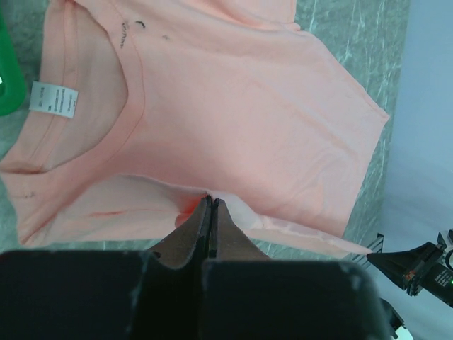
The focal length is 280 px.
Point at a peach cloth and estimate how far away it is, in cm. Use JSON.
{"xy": [209, 97], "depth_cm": 34.5}
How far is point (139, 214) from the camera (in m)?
0.305
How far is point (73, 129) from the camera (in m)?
0.259
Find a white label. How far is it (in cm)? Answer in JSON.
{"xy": [49, 98], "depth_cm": 23.9}
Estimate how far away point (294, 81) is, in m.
0.435
